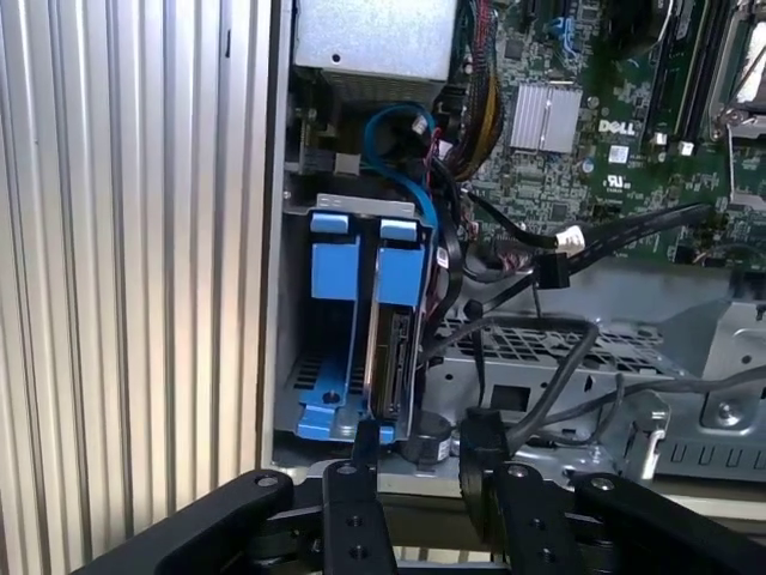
- Given the black plug seen at (553,271) and the disk seen at (391,350), return the one farther from the camera. Reply in plain English.
- the disk
- Estimate depth: the blue carrier seen at (401,267). Measure in cm. Reply in plain English.
- Somewhere near 21.9cm.
- I need the width of the black plug seen at (553,271). Measure in cm. Reply in plain English.
- I'd put it at 1.3cm.
- Not the pixel distance, the real one: how far is the white-tipped plug seen at (571,237) from the disk seen at (391,350), in cm? Reply in plain English.
- Close to 10.3cm.
